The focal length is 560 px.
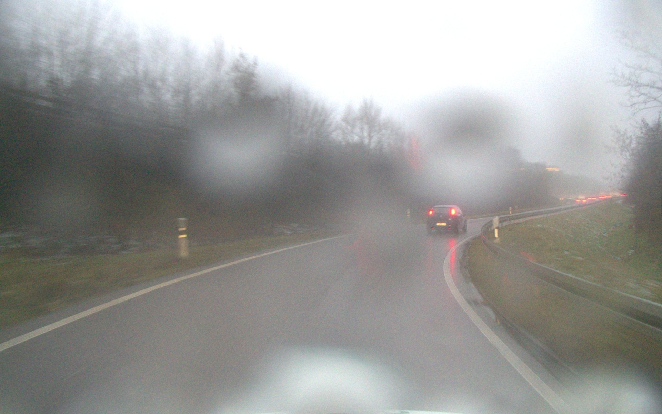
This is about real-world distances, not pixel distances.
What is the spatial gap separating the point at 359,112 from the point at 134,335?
1725 inches

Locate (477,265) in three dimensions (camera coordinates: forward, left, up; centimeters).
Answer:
(1269, -321, -133)

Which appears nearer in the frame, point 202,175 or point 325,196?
point 202,175

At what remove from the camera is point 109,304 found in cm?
755

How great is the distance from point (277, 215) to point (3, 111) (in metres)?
18.5

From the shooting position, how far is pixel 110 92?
67.4ft

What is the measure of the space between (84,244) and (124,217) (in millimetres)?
4136

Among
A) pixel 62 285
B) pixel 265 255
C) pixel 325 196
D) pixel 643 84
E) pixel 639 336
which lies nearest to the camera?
pixel 639 336

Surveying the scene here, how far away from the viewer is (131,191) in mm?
22654

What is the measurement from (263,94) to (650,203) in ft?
70.4

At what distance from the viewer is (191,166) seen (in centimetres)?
2536

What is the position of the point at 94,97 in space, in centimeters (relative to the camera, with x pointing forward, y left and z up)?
(2004, 869, 364)

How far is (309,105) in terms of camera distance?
137 ft

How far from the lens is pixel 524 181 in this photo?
1243 cm

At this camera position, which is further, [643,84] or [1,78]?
[643,84]

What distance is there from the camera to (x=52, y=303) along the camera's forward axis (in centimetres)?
730

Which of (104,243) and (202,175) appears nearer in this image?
(104,243)

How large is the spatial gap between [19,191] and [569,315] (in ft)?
55.8

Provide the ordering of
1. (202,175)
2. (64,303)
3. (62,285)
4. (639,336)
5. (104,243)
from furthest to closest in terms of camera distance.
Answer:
1. (202,175)
2. (104,243)
3. (62,285)
4. (64,303)
5. (639,336)

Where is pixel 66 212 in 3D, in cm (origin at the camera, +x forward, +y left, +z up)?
(1869, 906, -27)

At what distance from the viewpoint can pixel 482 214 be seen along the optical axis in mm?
12687

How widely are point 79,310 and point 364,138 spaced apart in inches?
1686

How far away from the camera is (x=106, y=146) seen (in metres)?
20.9
